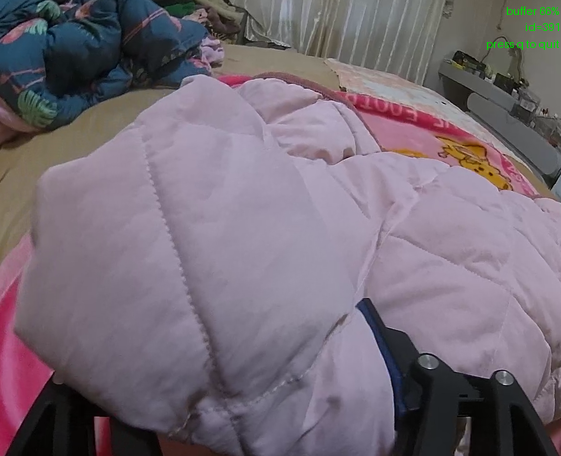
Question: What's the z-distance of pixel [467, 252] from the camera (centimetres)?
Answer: 12

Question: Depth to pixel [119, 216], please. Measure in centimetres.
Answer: 6

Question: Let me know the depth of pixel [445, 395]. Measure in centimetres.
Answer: 6

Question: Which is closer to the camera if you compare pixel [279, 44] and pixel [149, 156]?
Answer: pixel [149, 156]

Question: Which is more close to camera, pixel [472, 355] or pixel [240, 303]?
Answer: pixel [240, 303]

